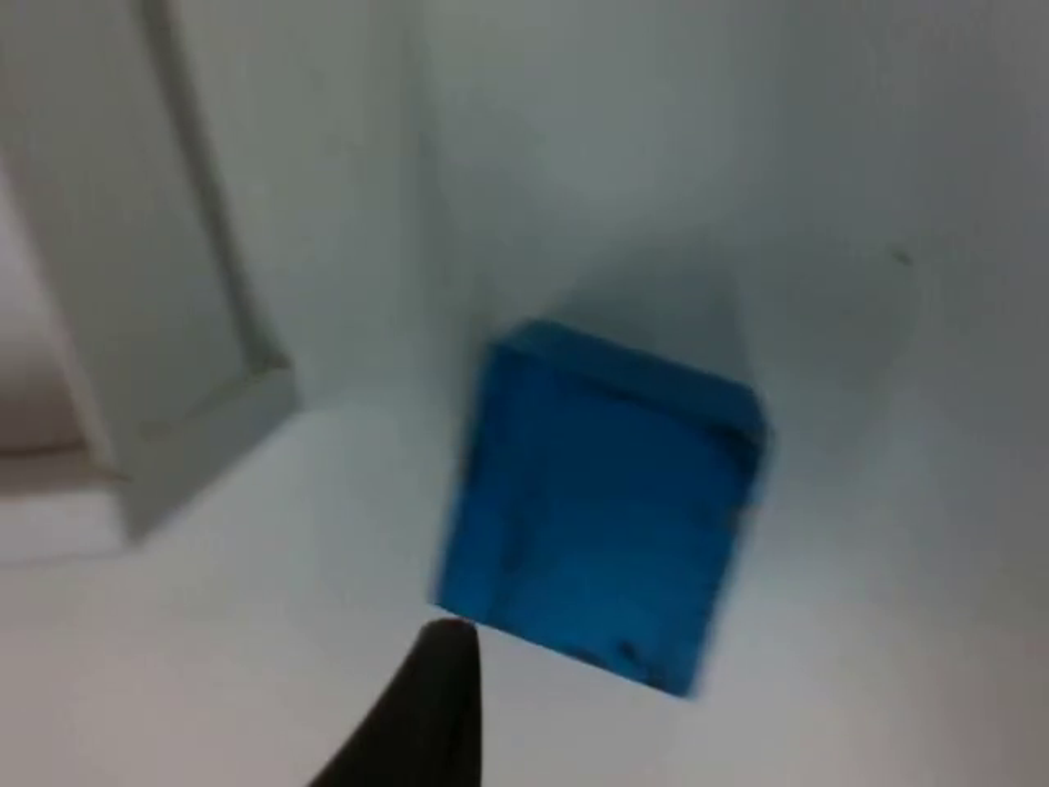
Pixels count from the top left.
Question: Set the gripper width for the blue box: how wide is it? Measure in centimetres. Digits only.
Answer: 4.8

